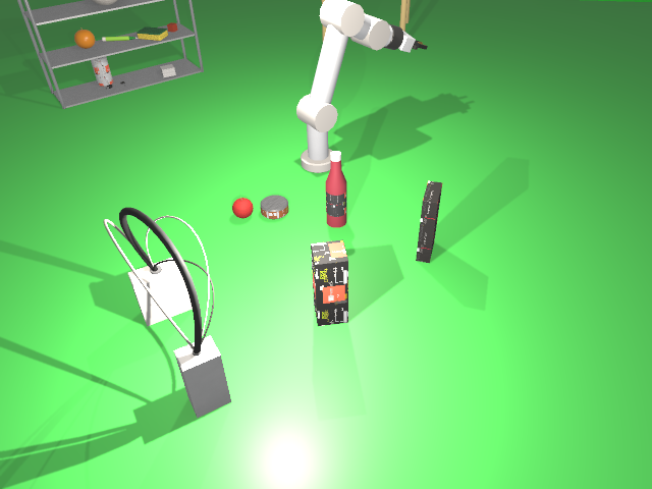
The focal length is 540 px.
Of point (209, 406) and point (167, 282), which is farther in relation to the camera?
point (167, 282)

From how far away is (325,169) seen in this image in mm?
1798

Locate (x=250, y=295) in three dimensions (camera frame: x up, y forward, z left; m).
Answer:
(-0.131, 1.370, 0.193)

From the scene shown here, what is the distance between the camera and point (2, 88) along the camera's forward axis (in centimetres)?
239.4

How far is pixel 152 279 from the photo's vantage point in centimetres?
122.8

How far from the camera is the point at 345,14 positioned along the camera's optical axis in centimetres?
154.1

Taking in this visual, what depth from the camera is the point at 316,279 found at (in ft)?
3.896

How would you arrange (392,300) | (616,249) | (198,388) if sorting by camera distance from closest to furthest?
1. (198,388)
2. (392,300)
3. (616,249)

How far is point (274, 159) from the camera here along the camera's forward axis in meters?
1.878

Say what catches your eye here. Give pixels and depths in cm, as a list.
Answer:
- box (330, 282): 120.0 cm
- can (274, 207): 160.1 cm
- bottle (336, 193): 149.7 cm

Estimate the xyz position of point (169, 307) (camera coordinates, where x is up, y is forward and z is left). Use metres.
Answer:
(-0.151, 1.296, 0.376)

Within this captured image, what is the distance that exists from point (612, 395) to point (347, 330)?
22.72 inches

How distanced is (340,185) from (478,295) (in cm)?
46.8

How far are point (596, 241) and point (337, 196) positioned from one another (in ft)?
2.401

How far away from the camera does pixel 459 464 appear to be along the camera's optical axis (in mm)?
1017

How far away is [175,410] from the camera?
3.675 feet

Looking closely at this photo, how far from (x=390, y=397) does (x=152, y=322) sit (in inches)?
23.32

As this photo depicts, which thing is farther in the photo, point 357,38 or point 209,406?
point 357,38
